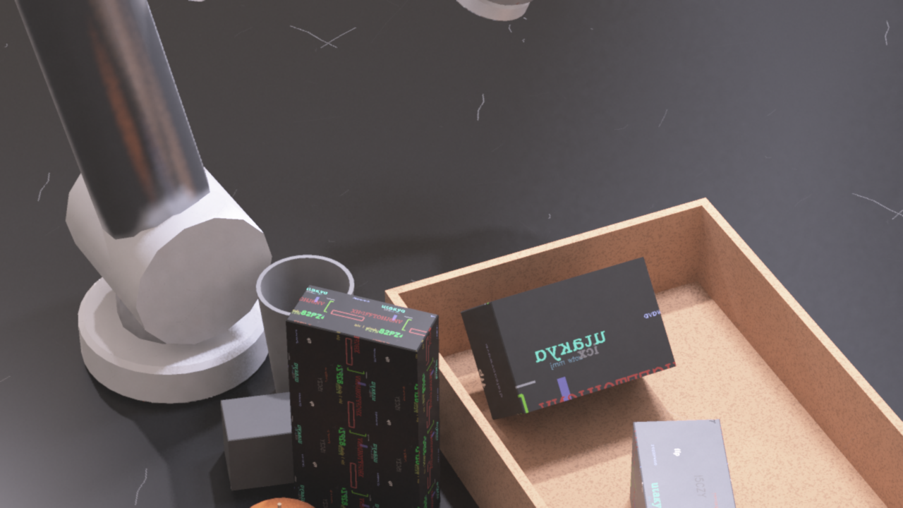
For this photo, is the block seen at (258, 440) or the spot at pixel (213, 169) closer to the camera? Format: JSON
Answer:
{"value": "block seen at (258, 440)"}
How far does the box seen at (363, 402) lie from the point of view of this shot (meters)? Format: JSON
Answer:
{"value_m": 1.85}
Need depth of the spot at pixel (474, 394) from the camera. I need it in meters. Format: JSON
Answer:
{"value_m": 2.02}
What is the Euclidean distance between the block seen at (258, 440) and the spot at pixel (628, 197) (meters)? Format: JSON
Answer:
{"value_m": 0.43}
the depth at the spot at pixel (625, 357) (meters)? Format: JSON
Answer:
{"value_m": 1.96}
